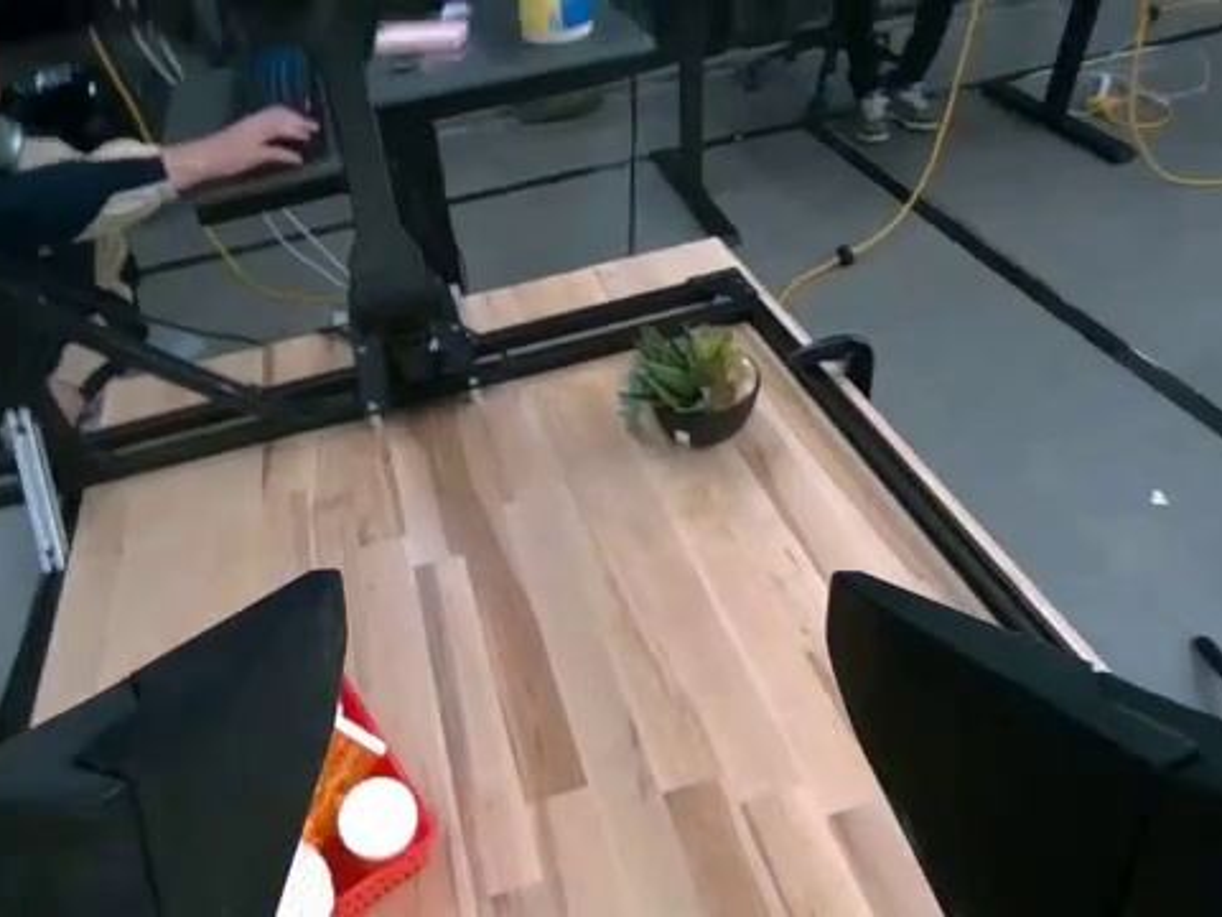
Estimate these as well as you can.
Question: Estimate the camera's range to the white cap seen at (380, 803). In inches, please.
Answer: The white cap seen at (380, 803) sits about 19.0 inches away.

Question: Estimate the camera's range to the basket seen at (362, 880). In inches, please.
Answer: The basket seen at (362, 880) sits about 19.2 inches away.

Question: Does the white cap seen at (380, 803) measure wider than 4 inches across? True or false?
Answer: False

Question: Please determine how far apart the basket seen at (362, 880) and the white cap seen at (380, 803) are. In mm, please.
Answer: I'd say 50 millimetres.

